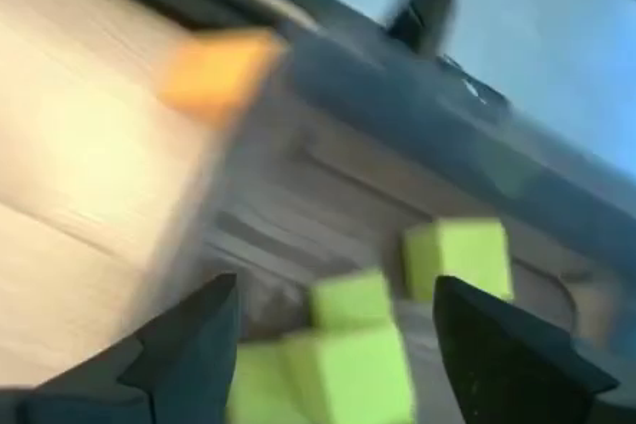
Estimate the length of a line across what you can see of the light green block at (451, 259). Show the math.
Actual span ≈ 4.2 cm
Edges: (405, 260), (508, 259)
Span in pixels = sqrt((508 - 405)^2 + (260 - 259)^2) = 103 px
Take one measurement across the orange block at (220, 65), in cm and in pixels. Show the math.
Actual span ≈ 4.2 cm
Edges: (189, 113), (243, 31)
Span in pixels = sqrt((243 - 189)^2 + (113 - 31)^2) = 98 px
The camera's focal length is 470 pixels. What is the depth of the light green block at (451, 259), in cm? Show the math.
Distance = focal length * actual span / span in pixels = 470 * 4.2 / 103 = 19.2 cm
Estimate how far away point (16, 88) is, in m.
0.19
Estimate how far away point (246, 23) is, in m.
0.20
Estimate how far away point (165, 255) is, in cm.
19.0
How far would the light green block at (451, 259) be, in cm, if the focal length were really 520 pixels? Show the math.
Distance = focal length * actual span / span in pixels = 520 * 4.2 / 103 = 21.2 cm
